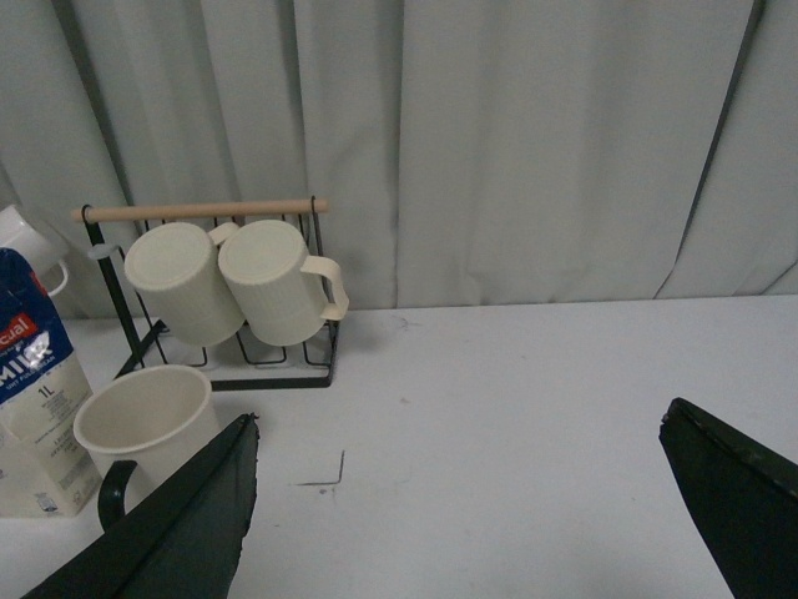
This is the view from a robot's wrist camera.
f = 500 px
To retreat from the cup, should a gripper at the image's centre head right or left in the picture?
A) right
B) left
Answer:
A
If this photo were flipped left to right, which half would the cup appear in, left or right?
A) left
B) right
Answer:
B
